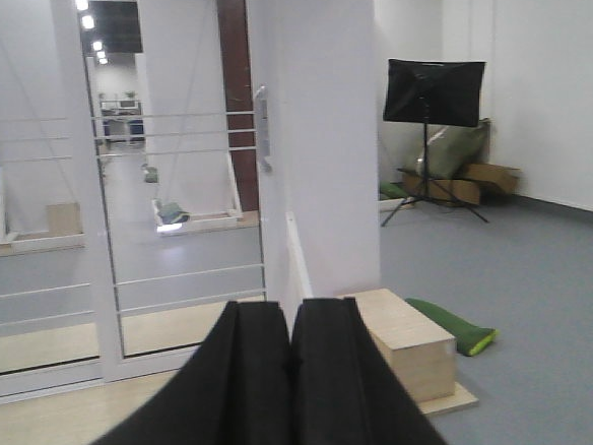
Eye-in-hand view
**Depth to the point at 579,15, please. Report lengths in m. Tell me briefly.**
The camera is separated from the point at 579,15 by 3.68 m.

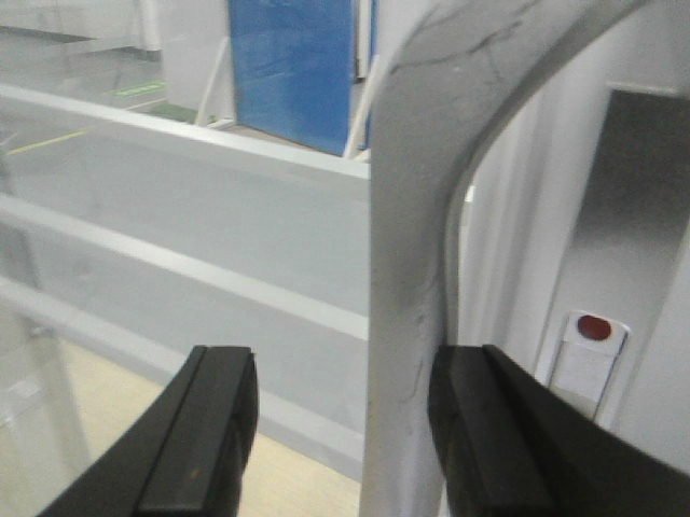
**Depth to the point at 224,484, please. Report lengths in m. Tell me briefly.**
The camera is separated from the point at 224,484 by 0.08 m.

